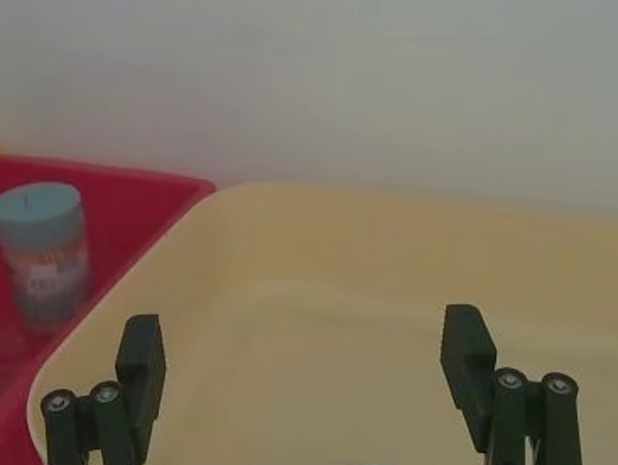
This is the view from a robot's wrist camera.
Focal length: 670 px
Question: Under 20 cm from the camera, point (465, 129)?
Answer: no

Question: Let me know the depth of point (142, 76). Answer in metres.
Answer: approx. 0.467 m

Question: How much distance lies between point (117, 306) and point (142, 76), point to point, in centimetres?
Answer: approx. 22.7 cm

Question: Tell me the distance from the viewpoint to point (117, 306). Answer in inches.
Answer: approx. 11.7 in

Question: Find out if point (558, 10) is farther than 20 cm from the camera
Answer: yes

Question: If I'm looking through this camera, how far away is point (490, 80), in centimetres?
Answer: approx. 39.4 cm

